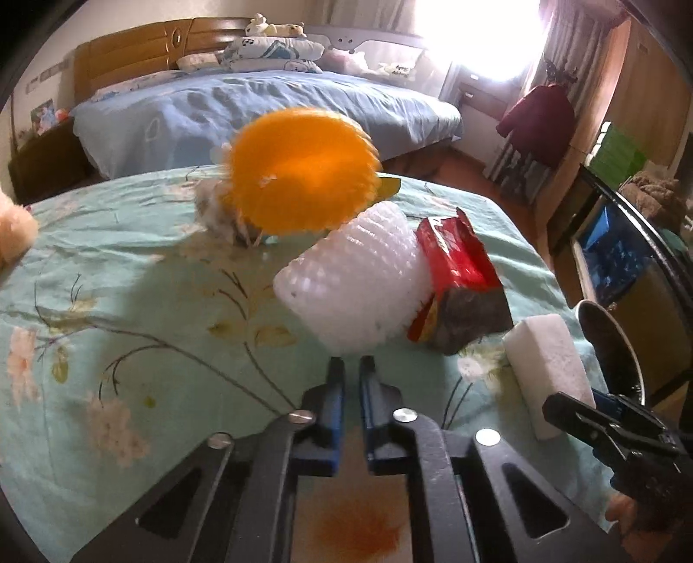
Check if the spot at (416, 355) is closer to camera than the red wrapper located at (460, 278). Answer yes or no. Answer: No
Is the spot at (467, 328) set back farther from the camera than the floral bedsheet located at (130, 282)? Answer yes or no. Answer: No
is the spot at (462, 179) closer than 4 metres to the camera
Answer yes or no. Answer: Yes
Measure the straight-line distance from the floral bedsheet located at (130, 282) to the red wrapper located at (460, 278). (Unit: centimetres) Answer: 22.5 centimetres
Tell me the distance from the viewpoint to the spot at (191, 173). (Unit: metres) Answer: 0.268 metres
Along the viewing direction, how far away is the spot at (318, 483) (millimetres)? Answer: 107 millimetres
